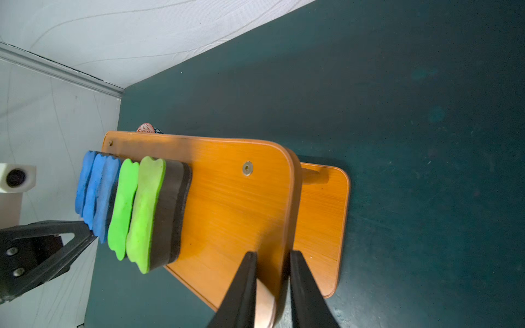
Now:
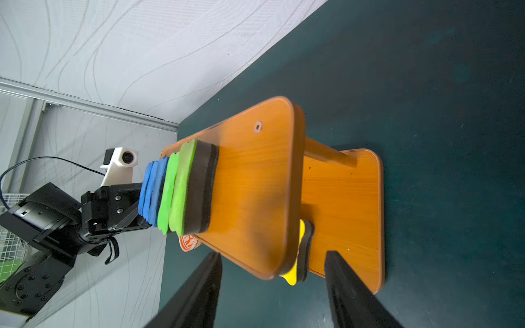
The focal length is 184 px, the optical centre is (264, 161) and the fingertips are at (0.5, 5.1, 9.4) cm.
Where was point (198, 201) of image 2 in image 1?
[166, 232]
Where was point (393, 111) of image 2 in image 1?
[371, 136]
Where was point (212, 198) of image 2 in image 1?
[182, 227]
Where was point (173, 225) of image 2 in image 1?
[134, 256]
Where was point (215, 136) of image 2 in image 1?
[187, 152]
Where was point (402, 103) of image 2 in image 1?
[380, 129]
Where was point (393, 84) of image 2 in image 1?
[374, 110]
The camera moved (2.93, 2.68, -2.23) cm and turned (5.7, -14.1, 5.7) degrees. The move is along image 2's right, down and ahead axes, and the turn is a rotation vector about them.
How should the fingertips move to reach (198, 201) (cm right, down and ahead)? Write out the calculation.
Same point in image 1: (166, 232)
Lens distortion: small
With the camera's turn undone = (166, 232) rotated by (-5.7, 14.1, -5.7) degrees = (223, 253)
Shift in y = 253 − 201 = 52 px
Pixels from centre = 253 − 161 = 92 px
Depth = (focal length × move down − pixels from centre × move ahead) / shift = (184 × 2.68 − 92 × (-2.23)) / 52 = (493.12 − (-205.16)) / 52 = 698.28 / 52 = 13.4 cm
Right of the camera ≈ -4.8 cm
Down from the camera ≈ 2.7 cm
Offset = (right, down, depth) − fingertips = (-4.8, 2.7, 13.4) − (0.5, 5.1, 9.4) = (-5.3, -2.4, 4.0) cm
Is that point where the fingertips would close? no
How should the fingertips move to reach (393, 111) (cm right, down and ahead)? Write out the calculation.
Same point in image 1: (371, 136)
Lens distortion: small
With the camera's turn undone = (371, 136) rotated by (-5.7, 14.1, -5.7) degrees = (438, 136)
Shift in x = 438 − 393 = 45 px
Pixels from centre = 438 − 264 = 174 px
Depth = (focal length × move right − pixels from centre × move ahead) / shift = (184 × 2.93 − 174 × (-2.23)) / 45 = (539.12 − (-388.02)) / 45 = 927.14 / 45 = 20.6 cm
Right of the camera ≈ 14.4 cm
Down from the camera ≈ -5.2 cm
Offset = (right, down, depth) − fingertips = (14.4, -5.2, 20.6) − (0.5, 5.1, 9.4) = (13.9, -10.3, 11.2) cm
Is that point where the fingertips would close? no
